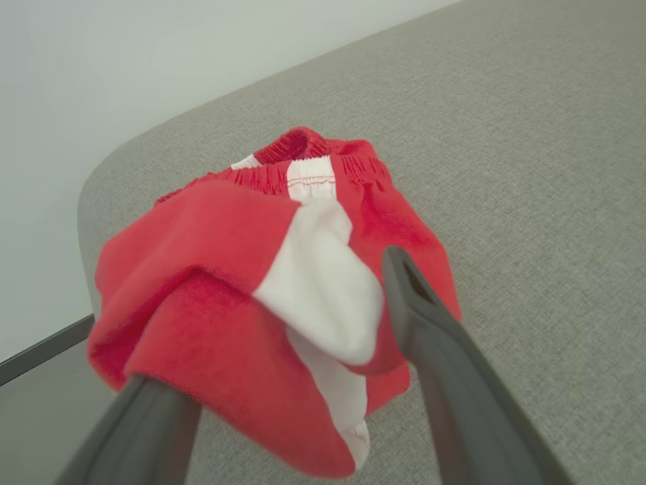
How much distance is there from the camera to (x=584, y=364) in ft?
0.598

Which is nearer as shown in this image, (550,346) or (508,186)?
(550,346)

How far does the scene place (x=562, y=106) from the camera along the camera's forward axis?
27.2 centimetres

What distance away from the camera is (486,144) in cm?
25.7

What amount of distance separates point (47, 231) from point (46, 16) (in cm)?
28.3

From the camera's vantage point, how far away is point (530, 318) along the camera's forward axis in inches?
7.76

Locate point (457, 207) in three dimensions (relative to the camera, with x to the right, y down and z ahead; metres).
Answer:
(0.088, -0.023, 0.236)

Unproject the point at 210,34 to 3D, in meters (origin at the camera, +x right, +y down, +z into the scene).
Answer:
(-0.125, -0.233, 0.382)

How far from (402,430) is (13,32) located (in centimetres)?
44.2

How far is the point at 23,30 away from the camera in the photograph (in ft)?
0.952

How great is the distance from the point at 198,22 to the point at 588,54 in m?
0.369

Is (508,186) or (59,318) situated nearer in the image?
(508,186)

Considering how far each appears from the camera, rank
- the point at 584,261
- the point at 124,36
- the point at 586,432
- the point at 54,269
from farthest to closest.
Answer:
the point at 54,269
the point at 124,36
the point at 584,261
the point at 586,432

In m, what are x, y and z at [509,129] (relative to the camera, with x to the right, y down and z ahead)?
(0.135, -0.082, 0.263)

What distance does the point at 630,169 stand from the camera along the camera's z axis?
0.787ft

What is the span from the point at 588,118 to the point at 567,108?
0.016m

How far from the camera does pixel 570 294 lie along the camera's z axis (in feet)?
0.668

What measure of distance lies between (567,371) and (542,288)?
0.046m

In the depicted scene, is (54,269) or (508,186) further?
(54,269)

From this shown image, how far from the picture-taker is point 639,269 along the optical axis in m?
0.209

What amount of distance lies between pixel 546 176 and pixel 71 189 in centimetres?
51.1

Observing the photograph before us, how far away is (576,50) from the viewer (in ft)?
1.009

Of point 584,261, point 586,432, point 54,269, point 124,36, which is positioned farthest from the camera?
point 54,269
